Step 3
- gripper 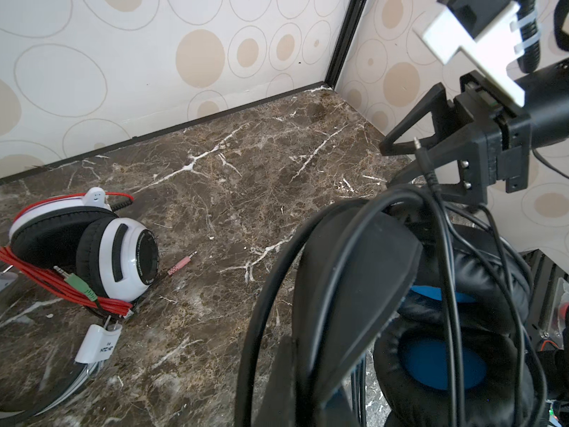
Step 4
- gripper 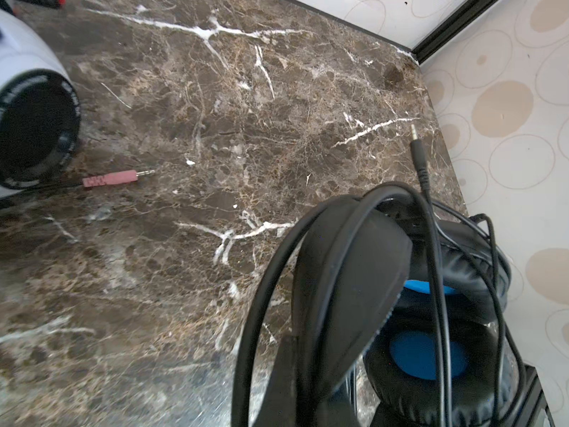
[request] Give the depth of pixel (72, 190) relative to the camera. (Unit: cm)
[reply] 19.2
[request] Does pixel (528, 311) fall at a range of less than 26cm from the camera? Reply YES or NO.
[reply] NO
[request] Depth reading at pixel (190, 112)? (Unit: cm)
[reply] 24.9
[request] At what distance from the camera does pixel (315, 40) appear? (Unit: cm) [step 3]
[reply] 63.6
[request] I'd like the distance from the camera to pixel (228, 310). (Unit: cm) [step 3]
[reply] 35.5
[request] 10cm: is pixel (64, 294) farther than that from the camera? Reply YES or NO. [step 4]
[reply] YES
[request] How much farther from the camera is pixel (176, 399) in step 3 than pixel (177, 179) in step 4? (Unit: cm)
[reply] 6.8
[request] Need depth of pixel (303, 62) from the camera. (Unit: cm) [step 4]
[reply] 34.5
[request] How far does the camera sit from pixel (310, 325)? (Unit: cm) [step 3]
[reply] 7.2
